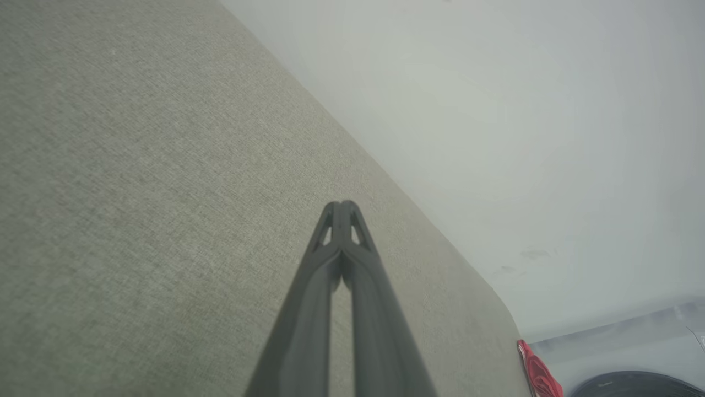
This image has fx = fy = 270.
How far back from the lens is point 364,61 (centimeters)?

~56.1 cm

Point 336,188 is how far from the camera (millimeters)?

~314 mm

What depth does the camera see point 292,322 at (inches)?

~2.4 in

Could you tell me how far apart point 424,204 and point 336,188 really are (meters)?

~0.490 m

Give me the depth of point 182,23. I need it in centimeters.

~26.9 cm

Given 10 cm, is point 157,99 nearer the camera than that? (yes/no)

no

